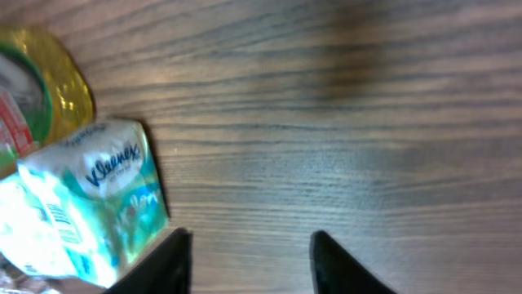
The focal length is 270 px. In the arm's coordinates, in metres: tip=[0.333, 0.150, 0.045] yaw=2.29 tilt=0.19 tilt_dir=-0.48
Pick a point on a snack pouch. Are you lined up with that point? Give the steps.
Snack pouch: at (90, 175)
Spot straight below the gripper: (276, 165)
Error right in the image ≈ -0.075 m
Error up in the image ≈ 0.011 m (measured parallel to the ground, though from here the point appears below the landing spot)
Image right, in the arm's axes = (cos(yaw), sin(yaw)) = (cos(2.29), sin(2.29)) = (-0.659, 0.752)
Image up, in the arm's axes = (-sin(yaw), cos(yaw)) = (-0.752, -0.659)
Move = error right × image right + error up × image up = -0.075 × (-0.659, 0.752) + 0.011 × (-0.752, -0.659) = (0.041, -0.064) m
New position = tip + move = (0.333, 0.150) + (0.041, -0.064) = (0.374, 0.086) m
Distance to move = √(0.041² + (-0.064)²) = 0.076 m
Lined up (within 0.02 m)? 0.076 ≥ 0.02, so no
